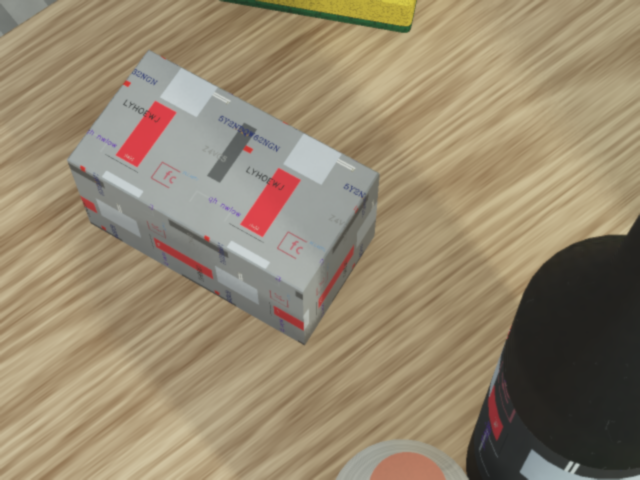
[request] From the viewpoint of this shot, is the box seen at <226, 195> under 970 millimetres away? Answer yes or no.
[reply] Yes
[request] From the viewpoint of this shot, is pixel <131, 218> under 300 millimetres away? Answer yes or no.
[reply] No
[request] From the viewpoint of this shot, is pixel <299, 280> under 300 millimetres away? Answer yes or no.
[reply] No
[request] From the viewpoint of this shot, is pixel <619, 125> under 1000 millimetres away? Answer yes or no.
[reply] Yes
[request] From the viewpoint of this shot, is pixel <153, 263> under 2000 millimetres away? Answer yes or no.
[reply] Yes
